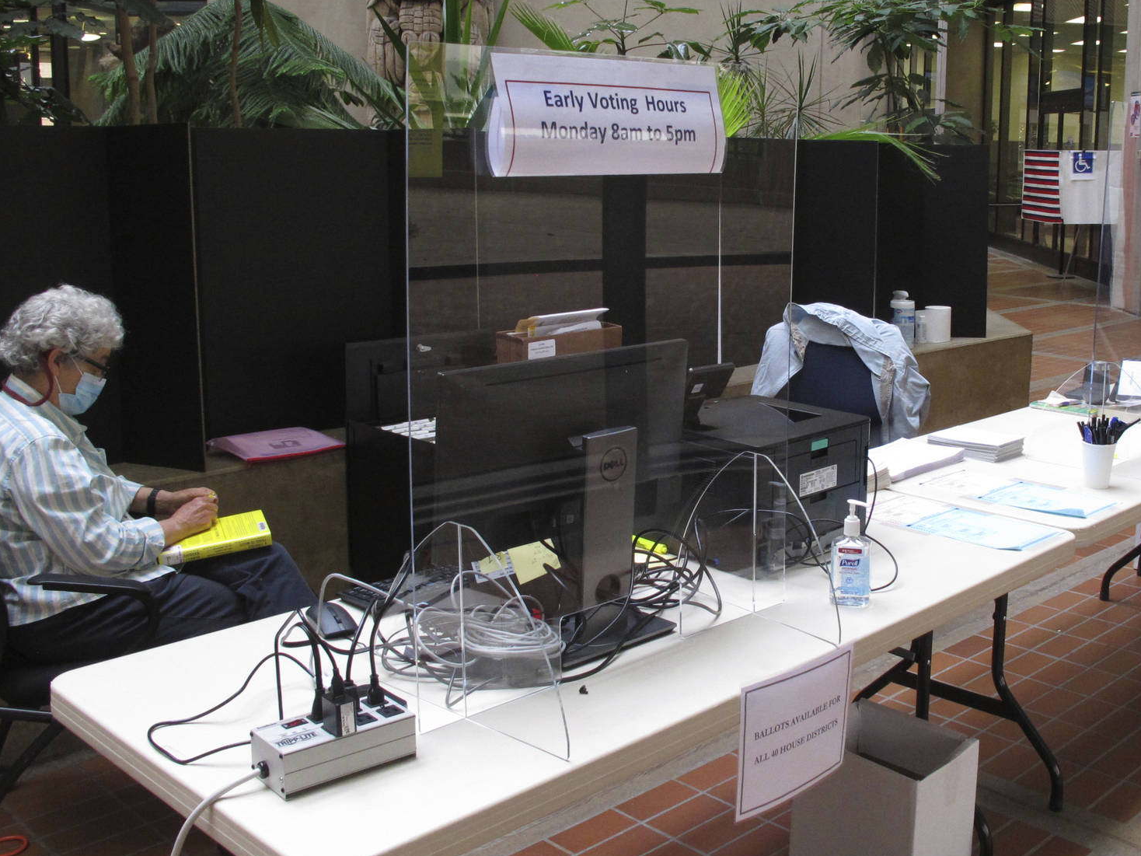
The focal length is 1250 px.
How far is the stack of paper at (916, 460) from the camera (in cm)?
335.7
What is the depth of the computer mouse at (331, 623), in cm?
210.5
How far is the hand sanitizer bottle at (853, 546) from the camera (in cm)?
227.1
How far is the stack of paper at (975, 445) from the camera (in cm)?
343.9
